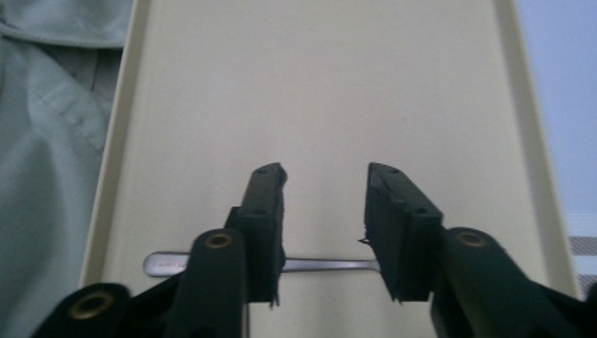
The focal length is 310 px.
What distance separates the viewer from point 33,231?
0.619 feet

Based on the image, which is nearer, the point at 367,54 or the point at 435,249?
the point at 435,249

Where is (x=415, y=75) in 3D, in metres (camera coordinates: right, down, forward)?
(0.081, -0.065, 0.217)

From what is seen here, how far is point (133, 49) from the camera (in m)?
0.205

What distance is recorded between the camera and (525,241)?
189 mm

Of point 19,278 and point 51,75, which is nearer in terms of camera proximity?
point 19,278

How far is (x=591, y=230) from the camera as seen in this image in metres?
0.196

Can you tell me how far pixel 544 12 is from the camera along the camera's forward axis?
0.799 ft

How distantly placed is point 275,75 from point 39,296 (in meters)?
0.201

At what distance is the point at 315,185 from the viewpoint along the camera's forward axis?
192mm

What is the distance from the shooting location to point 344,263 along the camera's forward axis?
17.9 cm

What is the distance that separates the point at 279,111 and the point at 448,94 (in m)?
0.116

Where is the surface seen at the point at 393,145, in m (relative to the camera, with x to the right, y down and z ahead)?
(0.061, -0.015, 0.202)

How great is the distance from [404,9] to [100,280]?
26.7cm

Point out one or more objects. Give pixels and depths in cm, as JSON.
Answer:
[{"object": "handle", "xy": [324, 265], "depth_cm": 17.8}]

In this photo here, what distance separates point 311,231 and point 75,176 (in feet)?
0.501

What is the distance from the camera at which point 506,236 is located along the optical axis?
18.9cm

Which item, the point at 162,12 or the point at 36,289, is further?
the point at 162,12
